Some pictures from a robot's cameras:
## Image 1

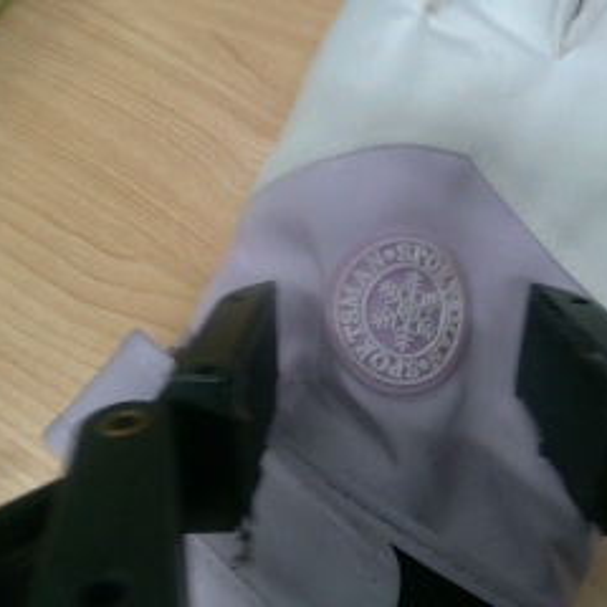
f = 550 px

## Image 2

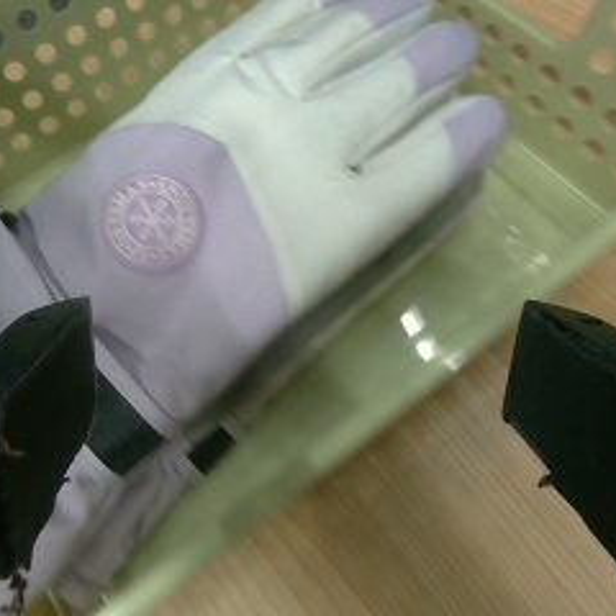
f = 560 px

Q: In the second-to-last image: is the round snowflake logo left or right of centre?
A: right
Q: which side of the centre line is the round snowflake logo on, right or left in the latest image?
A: left
